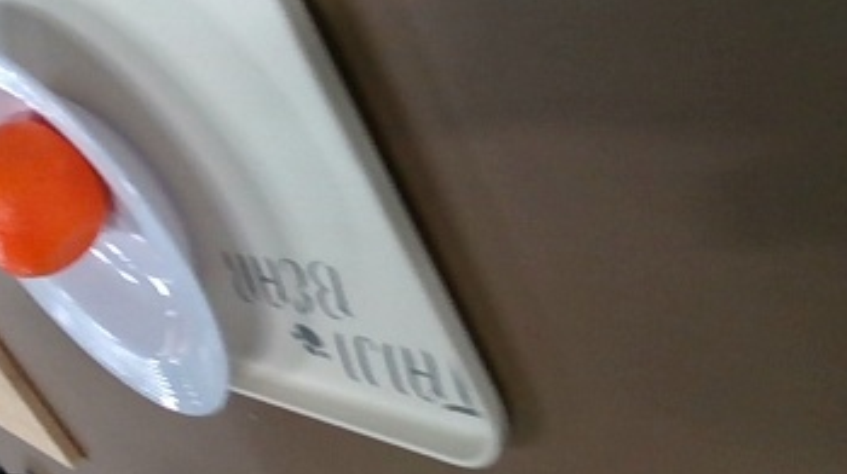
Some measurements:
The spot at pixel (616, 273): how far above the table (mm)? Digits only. 0
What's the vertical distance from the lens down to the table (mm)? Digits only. 170
